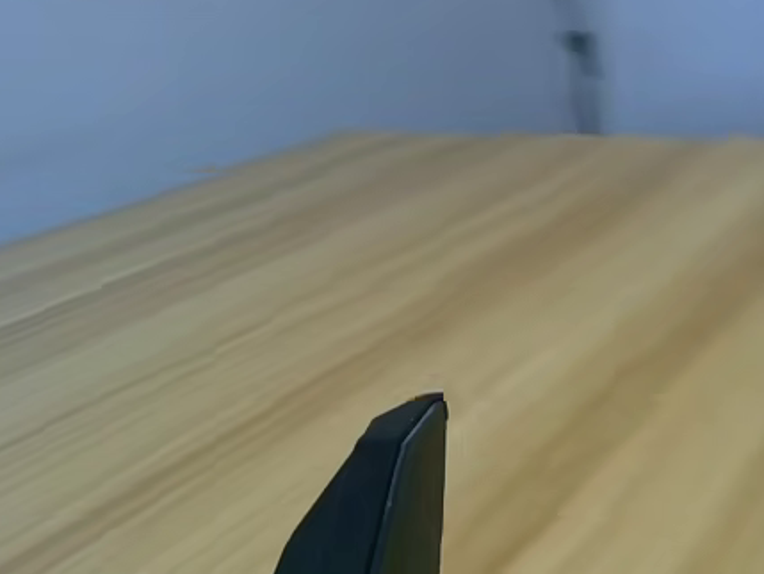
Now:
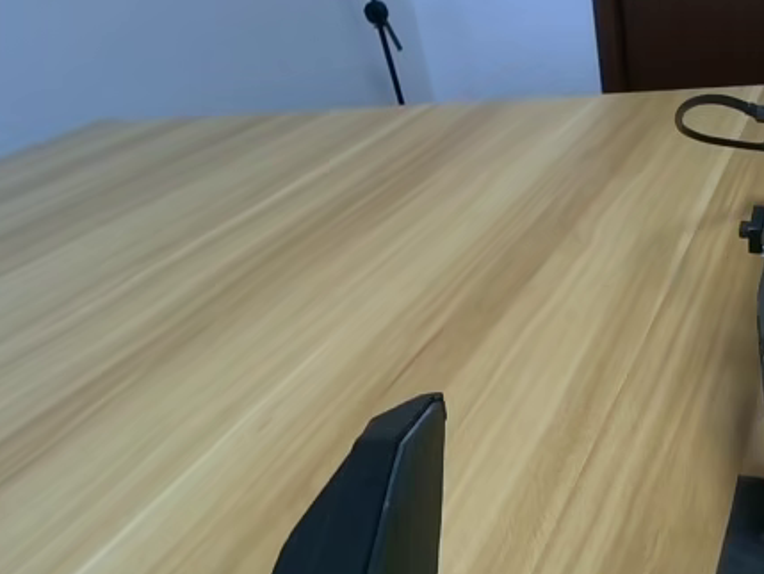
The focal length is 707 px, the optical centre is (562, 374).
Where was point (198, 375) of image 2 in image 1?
[438, 366]
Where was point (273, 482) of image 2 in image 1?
[507, 464]
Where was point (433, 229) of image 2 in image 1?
[641, 257]
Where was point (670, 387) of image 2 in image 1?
out of view
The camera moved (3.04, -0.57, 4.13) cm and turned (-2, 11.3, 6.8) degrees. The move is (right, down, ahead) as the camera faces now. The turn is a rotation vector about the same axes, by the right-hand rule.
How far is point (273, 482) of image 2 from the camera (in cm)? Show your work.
In image 1: (507, 464)
Lens distortion: small
Without the rotation = (507, 464) rotated by (2, -11.3, -6.8) degrees = (374, 456)
Disparity in x = 374 - 273 = 101 px
Pixels from centre = 374 - 562 = -188 px
Depth = (focal length × move right - pixels from centre × move ahead) / disparity = (707 × 3.04 - (-188) × 4.13) / 101 = (2149.28 - (-776.44)) / 101 = 2925.72 / 101 = 29.0 cm
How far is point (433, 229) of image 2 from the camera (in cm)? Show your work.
In image 1: (641, 257)
Lens distortion: small
Without the rotation = (641, 257) rotated by (2, -11.3, -6.8) degrees = (485, 231)
Disparity in x = 485 - 433 = 52 px
Pixels from centre = 485 - 562 = -77 px
Depth = (focal length × move right - pixels from centre × move ahead) / disparity = (707 × 3.04 - (-77) × 4.13) / 52 = (2149.28 - (-318.01)) / 52 = 2467.29 / 52 = 47.4 cm
